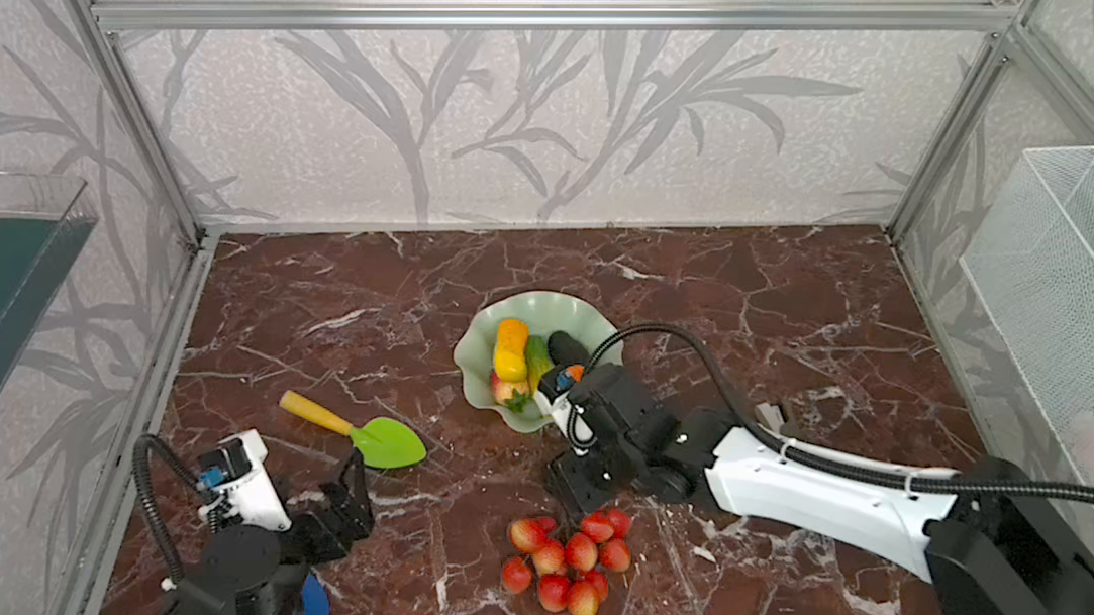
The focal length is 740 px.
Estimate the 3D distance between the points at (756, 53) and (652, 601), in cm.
74.1
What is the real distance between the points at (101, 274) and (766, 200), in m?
1.030
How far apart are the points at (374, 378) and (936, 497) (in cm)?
74.0
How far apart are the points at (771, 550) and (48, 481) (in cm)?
88.3
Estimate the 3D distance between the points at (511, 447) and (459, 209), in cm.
44.8
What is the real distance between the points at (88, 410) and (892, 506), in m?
0.963
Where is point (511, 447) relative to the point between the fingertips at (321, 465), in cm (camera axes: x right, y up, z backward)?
19.2, -3.0, -23.1
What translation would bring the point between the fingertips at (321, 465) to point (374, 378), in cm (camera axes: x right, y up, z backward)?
-0.3, 5.4, -30.3
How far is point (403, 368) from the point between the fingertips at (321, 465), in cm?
32.5
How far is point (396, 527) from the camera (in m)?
0.913
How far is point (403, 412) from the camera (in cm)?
101.7
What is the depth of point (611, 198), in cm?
124.1
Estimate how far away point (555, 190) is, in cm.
122.4
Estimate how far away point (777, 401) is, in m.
1.020
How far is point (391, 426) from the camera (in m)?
0.997
